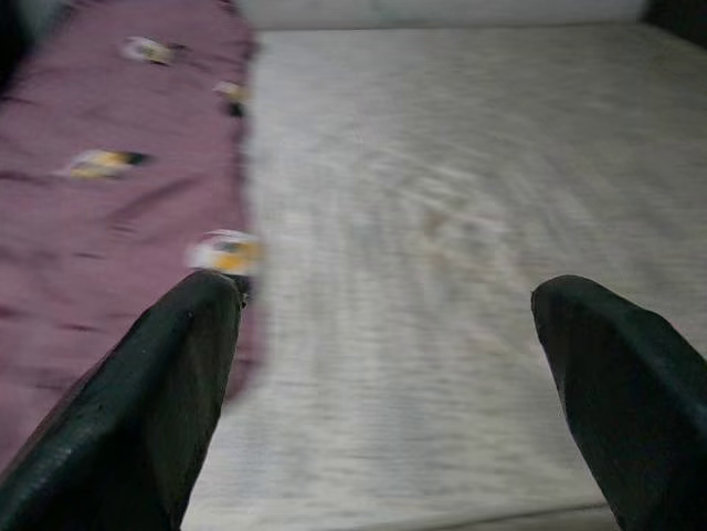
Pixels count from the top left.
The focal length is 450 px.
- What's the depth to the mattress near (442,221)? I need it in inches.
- About 25.6in.
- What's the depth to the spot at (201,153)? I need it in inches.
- About 29.0in.
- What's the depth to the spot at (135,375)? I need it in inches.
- About 2.4in.
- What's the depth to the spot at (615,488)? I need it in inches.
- About 3.0in.
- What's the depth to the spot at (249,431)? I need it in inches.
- About 16.4in.
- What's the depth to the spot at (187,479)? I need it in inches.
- About 2.9in.
